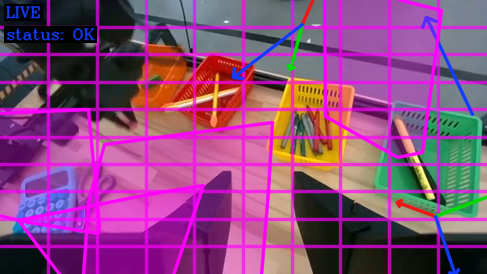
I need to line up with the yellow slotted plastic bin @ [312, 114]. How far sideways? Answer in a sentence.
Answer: Measured sideways from the fingers, the position of the yellow slotted plastic bin @ [312, 114] is 12.1 centimeters right.
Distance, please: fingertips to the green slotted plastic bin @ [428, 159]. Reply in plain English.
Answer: Straight-line range from the fingertips to the green slotted plastic bin @ [428, 159]: 39.7 centimeters.
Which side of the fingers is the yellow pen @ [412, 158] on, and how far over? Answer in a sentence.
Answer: Centering the tool tip on the yellow pen @ [412, 158] calls for a sideways translation of 24.4 centimeters right.
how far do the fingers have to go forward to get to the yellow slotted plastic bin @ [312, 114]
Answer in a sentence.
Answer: The approach depth from the fingertips to the yellow slotted plastic bin @ [312, 114] is about 35.0 centimeters.
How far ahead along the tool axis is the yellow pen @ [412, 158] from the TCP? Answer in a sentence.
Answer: In the pointing direction, the distance still to close between the jaws and the yellow pen @ [412, 158] is 23.6 centimeters.
